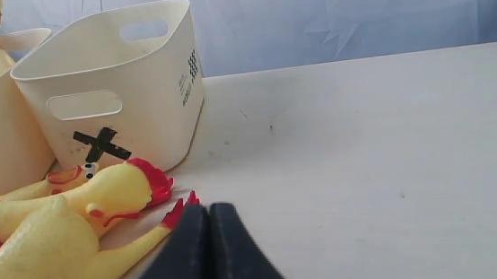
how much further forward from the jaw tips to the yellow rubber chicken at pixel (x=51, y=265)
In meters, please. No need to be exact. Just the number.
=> 0.18
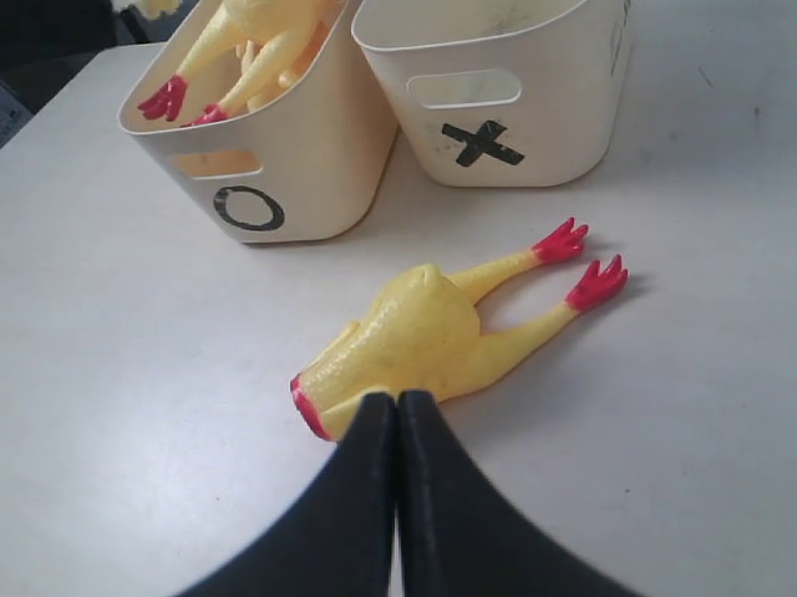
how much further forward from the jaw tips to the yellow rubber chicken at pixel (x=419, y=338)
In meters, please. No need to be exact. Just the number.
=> 0.23
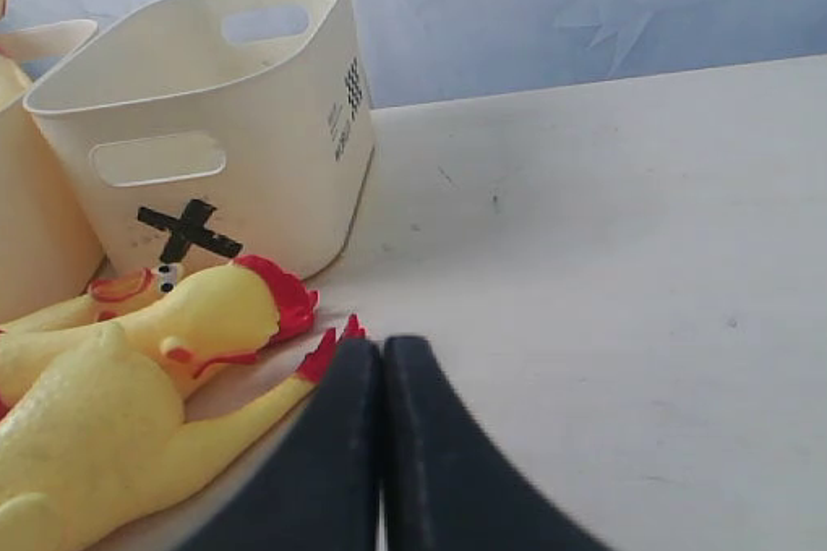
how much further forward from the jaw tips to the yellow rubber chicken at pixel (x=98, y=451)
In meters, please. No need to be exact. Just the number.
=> 0.18
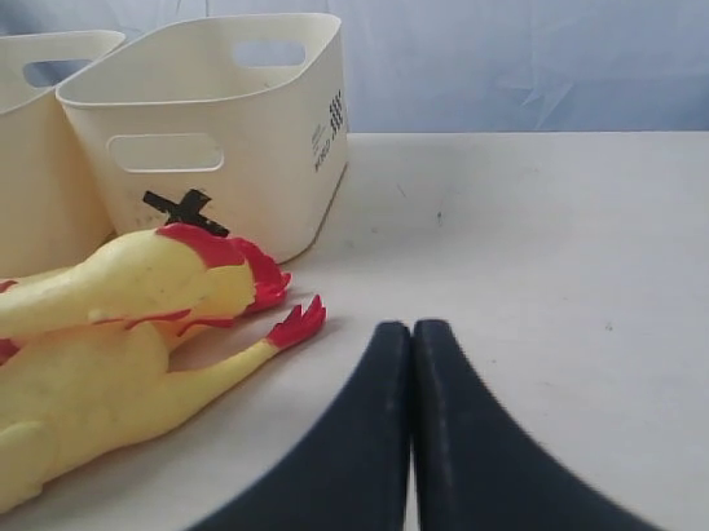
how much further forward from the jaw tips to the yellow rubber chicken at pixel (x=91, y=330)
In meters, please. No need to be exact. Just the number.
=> 0.19
